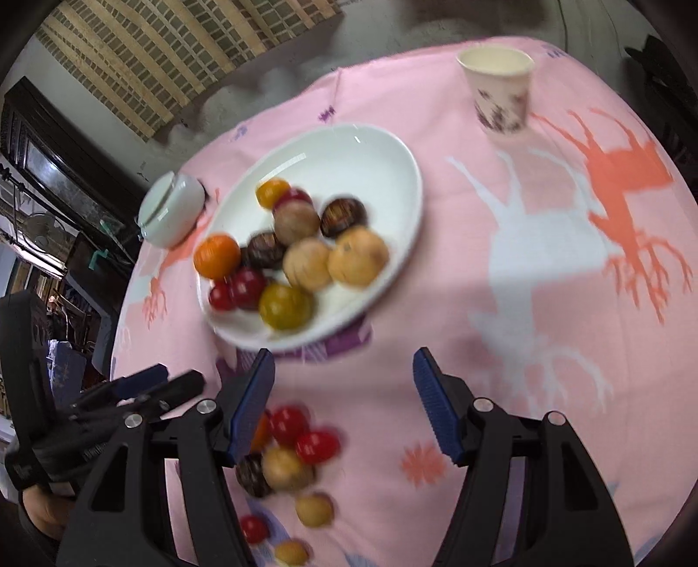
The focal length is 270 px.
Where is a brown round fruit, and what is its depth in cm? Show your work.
Pixel: (306, 258)
Edges: (306, 238), (307, 291)
Apparent span = √((307 - 306)² + (291 - 238)²) = 53 px
Actual span ≈ 4.1 cm
Distance = focal length · actual span / apparent span = 270 · 4.1 / 53 = 20.9 cm
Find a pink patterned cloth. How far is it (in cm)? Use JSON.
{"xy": [546, 284], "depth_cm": 14.9}
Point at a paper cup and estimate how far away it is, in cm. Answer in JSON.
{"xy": [502, 99], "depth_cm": 16.0}
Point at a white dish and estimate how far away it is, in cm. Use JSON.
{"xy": [357, 160], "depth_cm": 26.1}
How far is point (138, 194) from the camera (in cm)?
108.3
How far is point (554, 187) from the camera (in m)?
0.163
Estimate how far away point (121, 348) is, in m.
0.361
